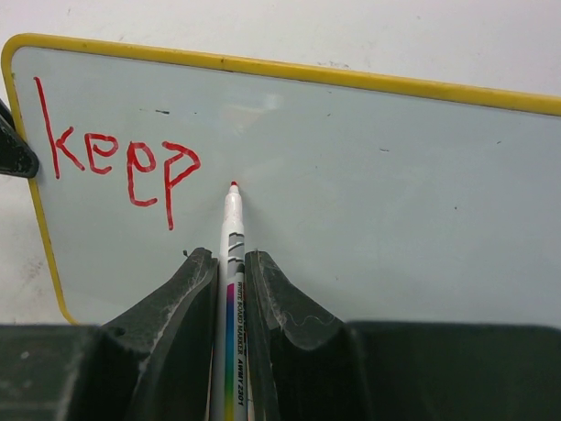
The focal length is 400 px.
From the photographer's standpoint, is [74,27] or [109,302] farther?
[74,27]

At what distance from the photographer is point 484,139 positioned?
16.0 centimetres

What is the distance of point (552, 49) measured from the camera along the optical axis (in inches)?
18.42

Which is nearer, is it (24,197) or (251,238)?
(251,238)

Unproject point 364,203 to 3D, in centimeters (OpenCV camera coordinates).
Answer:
(3.7, -0.3, 18.5)

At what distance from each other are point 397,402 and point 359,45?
0.508m

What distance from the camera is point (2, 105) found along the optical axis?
21.1 centimetres

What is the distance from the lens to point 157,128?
0.191 metres

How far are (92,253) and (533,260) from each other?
0.237 metres

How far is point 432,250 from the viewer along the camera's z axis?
0.618ft

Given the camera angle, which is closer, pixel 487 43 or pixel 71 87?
pixel 71 87

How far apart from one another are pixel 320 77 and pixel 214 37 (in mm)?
393

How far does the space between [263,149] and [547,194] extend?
115 mm

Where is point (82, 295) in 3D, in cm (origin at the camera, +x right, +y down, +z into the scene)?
(-14.0, 6.0, 26.8)

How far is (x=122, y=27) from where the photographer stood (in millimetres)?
522

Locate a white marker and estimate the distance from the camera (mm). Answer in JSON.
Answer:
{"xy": [230, 263], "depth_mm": 141}

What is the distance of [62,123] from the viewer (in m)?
0.201

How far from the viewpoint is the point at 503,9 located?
507mm
